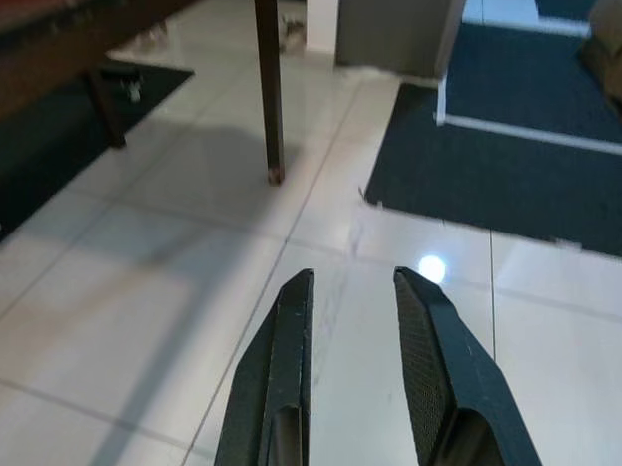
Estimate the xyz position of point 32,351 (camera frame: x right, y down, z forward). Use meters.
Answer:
(-0.594, 0.253, 0.855)

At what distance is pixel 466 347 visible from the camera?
0.254 ft

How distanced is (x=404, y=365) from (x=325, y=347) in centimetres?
80.3

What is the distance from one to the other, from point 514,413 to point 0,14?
488mm

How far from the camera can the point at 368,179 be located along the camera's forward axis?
4.111 feet

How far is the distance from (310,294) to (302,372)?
0.087 ft

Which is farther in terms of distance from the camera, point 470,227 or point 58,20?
point 470,227

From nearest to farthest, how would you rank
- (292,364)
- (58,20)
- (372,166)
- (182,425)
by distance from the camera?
(292,364)
(58,20)
(182,425)
(372,166)

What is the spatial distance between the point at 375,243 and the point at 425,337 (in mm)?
999

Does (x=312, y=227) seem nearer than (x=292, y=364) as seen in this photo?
No

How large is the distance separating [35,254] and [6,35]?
32.86 inches

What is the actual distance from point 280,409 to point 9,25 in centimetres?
44.3

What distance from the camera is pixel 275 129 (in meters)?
1.09

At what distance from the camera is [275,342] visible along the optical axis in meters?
0.08

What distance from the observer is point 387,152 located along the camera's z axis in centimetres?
135.1

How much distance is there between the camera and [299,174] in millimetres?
1267

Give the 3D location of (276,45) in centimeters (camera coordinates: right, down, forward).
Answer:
(-8.4, -44.9, 95.6)

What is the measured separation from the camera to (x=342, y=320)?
2.998 ft

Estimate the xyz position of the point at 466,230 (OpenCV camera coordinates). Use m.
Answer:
(0.431, -0.008, 1.110)

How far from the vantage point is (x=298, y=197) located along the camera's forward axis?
119.1 centimetres

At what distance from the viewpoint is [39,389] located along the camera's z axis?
80.4cm

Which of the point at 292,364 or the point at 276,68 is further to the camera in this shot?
the point at 276,68

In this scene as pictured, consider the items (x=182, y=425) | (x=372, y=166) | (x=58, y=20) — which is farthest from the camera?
(x=372, y=166)
